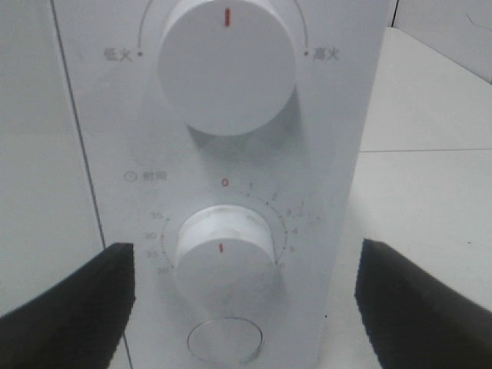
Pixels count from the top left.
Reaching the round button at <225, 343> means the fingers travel 9 mm to the left, 69 mm down and 40 mm forward.
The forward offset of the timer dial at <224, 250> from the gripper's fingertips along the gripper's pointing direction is 10 mm.
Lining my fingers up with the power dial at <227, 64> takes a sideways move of 5 mm to the left.
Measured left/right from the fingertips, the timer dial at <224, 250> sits 7 mm to the left.
